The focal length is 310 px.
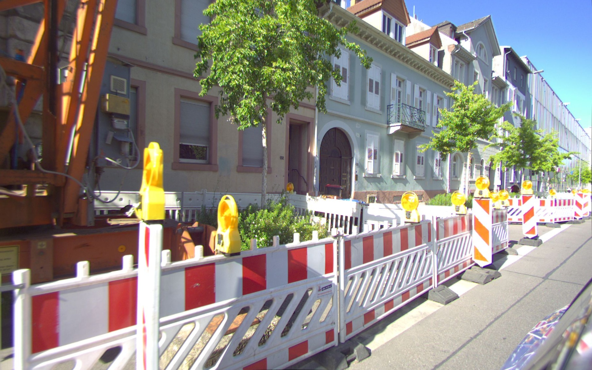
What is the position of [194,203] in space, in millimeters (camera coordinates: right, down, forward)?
(-2162, 476, 6753)

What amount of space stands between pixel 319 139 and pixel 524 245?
7958mm

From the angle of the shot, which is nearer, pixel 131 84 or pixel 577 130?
pixel 131 84

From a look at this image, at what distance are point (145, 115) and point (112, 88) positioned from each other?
5.98 metres

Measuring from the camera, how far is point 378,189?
53.7ft

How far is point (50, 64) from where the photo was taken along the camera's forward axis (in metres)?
2.77

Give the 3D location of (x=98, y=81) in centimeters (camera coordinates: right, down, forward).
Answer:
(-186, -93, 294)

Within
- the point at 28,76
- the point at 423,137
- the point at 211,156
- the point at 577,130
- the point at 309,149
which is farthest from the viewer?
the point at 577,130

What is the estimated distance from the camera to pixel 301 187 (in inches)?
522

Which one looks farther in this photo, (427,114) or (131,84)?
(427,114)

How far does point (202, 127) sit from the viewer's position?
9830mm

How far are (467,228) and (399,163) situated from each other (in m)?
13.0

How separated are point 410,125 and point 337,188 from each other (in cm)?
675

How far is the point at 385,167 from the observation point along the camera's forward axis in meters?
16.9

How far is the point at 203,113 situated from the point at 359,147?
321 inches

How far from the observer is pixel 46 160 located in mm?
2819

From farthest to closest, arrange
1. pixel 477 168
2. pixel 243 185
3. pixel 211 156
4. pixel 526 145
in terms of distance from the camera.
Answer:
1. pixel 477 168
2. pixel 526 145
3. pixel 243 185
4. pixel 211 156

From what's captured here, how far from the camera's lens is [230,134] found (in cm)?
1031

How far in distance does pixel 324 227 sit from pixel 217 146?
4984 millimetres

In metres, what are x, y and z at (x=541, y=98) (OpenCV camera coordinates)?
(35.91, -11.49, 44.05)

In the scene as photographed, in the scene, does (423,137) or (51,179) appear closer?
(51,179)

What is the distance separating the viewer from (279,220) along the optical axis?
6.23m

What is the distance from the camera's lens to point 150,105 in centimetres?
859
